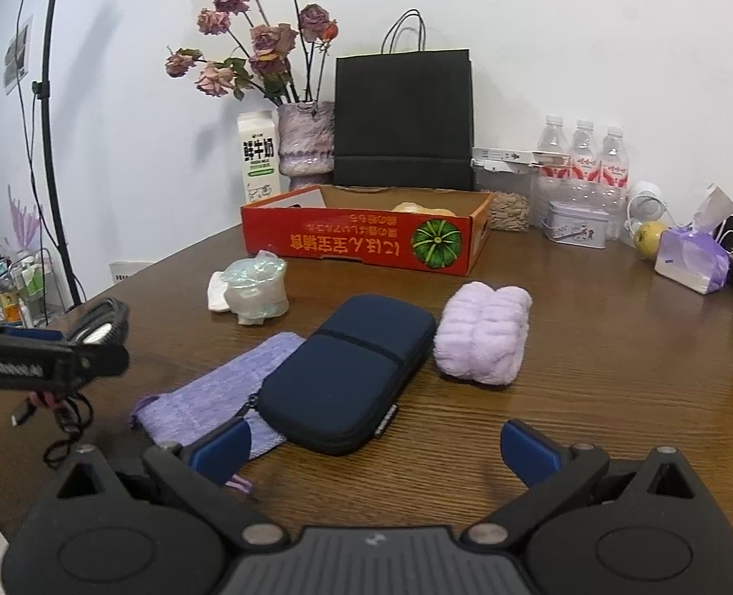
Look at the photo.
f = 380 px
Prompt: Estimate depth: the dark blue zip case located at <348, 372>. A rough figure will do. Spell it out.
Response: Twenty-two centimetres.

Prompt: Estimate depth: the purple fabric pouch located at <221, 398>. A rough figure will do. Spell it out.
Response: Twenty-three centimetres.

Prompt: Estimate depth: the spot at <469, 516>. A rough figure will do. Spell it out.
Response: Fifteen centimetres.

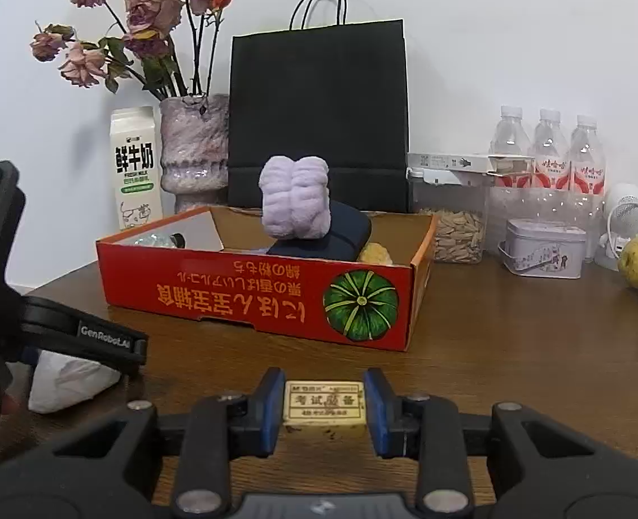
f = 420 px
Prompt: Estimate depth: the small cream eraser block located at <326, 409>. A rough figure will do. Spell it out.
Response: Twelve centimetres.

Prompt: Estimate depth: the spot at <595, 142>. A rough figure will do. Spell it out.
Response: Fifty-one centimetres.

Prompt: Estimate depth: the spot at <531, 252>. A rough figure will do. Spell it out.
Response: Forty-nine centimetres.

